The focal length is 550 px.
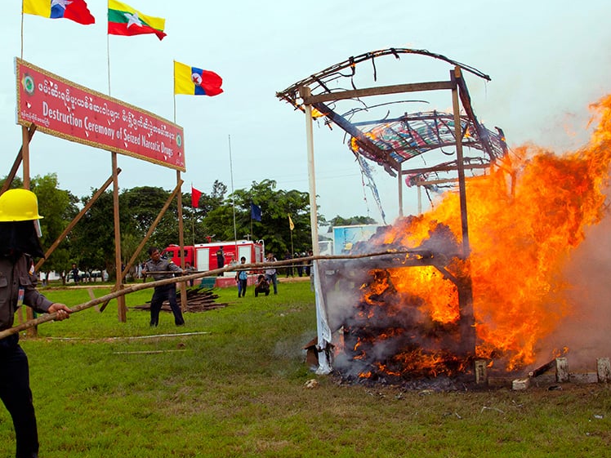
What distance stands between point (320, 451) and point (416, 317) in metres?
2.88

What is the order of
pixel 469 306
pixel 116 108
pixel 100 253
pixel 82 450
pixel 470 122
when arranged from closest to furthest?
pixel 82 450
pixel 469 306
pixel 470 122
pixel 116 108
pixel 100 253

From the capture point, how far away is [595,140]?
692 centimetres

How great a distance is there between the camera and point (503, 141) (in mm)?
9505

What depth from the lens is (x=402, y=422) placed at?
523 cm

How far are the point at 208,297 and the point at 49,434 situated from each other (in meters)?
12.6

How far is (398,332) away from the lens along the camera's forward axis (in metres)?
7.07

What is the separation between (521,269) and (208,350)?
5189mm

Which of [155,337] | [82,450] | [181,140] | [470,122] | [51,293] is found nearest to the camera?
[82,450]

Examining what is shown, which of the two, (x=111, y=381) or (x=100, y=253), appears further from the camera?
(x=100, y=253)

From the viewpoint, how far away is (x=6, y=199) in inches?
173

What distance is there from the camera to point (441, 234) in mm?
7068

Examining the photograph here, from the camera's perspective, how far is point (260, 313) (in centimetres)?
1448

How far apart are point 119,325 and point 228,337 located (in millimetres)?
3889

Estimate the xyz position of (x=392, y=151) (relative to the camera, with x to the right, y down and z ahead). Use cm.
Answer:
(171, -152, 1069)

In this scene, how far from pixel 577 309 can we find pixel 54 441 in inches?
259

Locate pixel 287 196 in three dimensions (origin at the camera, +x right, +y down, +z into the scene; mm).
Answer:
(-1362, -2576, 43319)

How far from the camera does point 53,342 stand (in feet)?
35.2

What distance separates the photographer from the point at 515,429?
478cm

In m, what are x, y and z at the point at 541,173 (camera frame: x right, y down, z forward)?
(3.11, -0.73, 7.08)

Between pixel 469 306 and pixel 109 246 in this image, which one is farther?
pixel 109 246

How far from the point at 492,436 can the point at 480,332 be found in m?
2.31

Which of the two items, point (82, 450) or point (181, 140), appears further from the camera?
point (181, 140)
